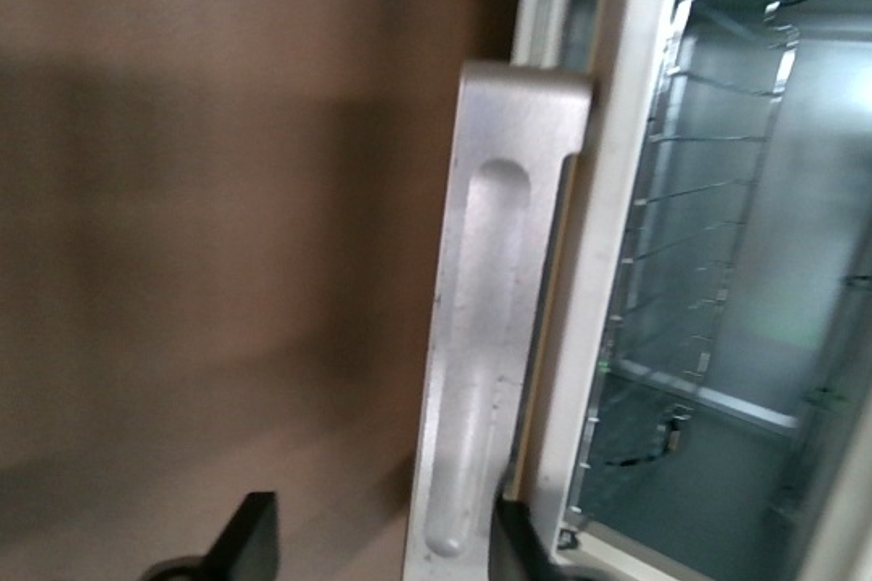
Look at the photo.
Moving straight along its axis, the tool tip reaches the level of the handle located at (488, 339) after 1.0 centimeters.
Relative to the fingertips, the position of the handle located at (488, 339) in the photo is higher.
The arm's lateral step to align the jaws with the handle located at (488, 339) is 2.4 centimeters right.
